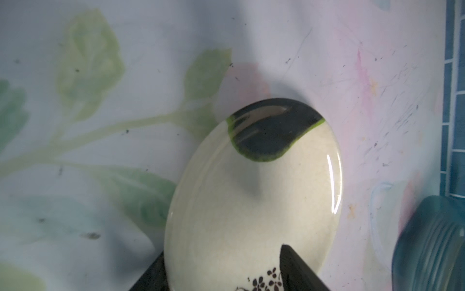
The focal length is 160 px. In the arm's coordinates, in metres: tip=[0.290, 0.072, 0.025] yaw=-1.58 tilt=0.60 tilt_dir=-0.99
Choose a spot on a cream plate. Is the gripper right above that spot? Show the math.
Cream plate: pixel (251, 201)
Spot straight below the gripper: (217, 236)
Offset right in the picture ≈ 0.027 m
Offset up in the picture ≈ 0.016 m
Picture right, in the arm's axes = (cos(yaw), sin(yaw)) = (cos(-1.58), sin(-1.58)) = (-0.009, -1.000)
Picture up, in the arm's axes = (-sin(yaw), cos(yaw)) = (1.000, -0.009)
Move = offset right × picture right + offset up × picture up = 0.027 × (-0.009, -1.000) + 0.016 × (1.000, -0.009) = (0.016, -0.027) m
Target = tip + move = (0.290, 0.072) + (0.016, -0.027) = (0.306, 0.045) m
Distance to move = √(0.016² + (-0.027)²) = 0.031 m
Lined up (within 0.02 m)? 0.031 ≥ 0.02, so no
